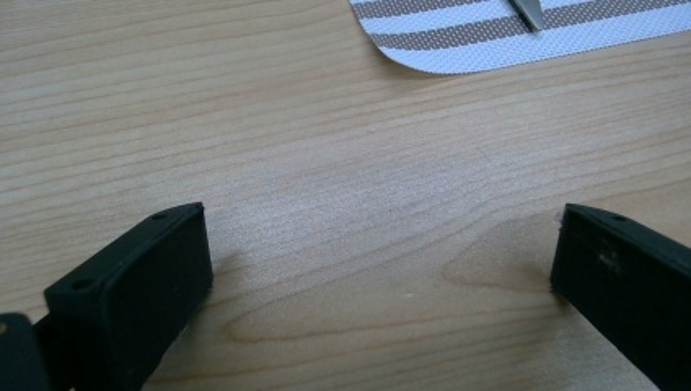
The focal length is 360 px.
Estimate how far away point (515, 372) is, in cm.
8.8
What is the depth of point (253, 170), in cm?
11.3
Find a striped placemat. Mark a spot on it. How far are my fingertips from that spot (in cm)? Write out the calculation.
Where the fingertips would meet: at (376, 219), depth ≈ 11.4 cm
Striped placemat: at (440, 36), depth ≈ 13.8 cm
Ahead = object depth − fingertip depth = 13.8 − 11.4 = 2.4 cm
Right of the fingertips ≈ 2.8 cm
Down from the fingertips ≈ -7.0 cm
Distance = √(ahead² + right² + down²) = √(2.4² + 2.8² + (-7.0)²) = 7.9 cm
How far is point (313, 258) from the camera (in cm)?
10.1
